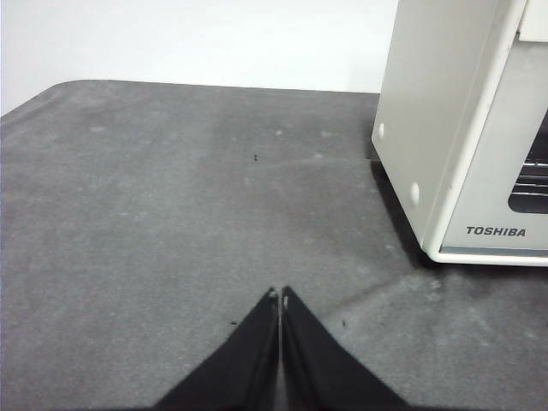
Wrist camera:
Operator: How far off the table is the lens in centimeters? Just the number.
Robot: 20.6
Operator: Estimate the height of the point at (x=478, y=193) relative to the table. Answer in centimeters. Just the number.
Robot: 8.1
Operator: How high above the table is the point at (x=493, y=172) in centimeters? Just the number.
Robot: 9.7
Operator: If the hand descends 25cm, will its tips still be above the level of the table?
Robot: no
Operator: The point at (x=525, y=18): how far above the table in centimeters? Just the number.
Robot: 18.3
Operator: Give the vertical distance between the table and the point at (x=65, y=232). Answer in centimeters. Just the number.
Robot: 0.0
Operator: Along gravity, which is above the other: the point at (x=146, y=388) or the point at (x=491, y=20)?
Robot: point at (x=491, y=20)
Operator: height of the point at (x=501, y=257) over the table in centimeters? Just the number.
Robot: 3.0
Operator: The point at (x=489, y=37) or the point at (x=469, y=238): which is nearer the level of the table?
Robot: point at (x=469, y=238)
